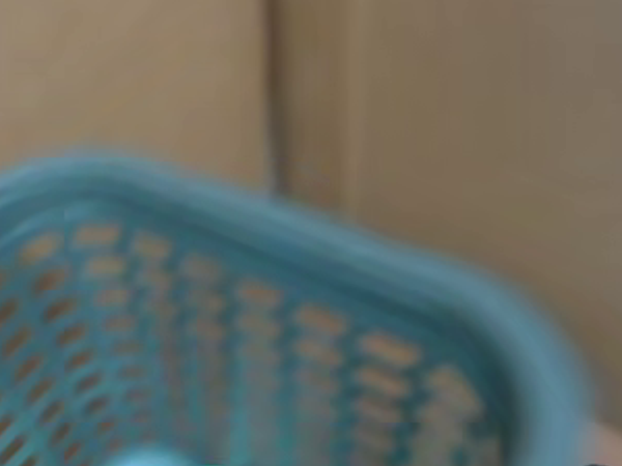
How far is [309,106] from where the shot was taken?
2.057ft

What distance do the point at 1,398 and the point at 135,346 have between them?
0.285 feet

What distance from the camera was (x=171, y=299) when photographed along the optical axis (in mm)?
373

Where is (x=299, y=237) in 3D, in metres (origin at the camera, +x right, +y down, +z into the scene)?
(-0.006, 0.002, 0.310)

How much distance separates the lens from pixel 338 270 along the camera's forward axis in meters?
0.305

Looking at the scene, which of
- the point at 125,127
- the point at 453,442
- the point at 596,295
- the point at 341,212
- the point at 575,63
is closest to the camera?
the point at 453,442

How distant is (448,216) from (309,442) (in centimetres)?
26.9

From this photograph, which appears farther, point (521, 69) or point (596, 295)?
point (596, 295)

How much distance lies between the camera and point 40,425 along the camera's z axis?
394 mm

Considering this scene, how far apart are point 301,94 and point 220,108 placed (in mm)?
81

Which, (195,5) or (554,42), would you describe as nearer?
(554,42)

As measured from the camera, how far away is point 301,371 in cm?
35.5

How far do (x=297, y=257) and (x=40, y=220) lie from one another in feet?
0.456

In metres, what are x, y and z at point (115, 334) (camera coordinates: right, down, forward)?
(-0.121, 0.063, 0.401)

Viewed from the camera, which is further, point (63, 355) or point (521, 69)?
point (521, 69)

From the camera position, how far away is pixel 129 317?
0.394 metres

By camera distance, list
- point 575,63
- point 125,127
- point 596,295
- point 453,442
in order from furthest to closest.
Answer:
point 596,295 > point 125,127 > point 575,63 > point 453,442

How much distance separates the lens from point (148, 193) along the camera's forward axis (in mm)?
337

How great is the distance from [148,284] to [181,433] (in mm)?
140

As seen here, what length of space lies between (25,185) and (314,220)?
0.147 m

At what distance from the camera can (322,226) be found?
1.037ft

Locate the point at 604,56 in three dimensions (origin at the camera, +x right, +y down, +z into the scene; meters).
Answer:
(0.174, -0.106, 0.445)

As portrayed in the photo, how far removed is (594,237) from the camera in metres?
0.515
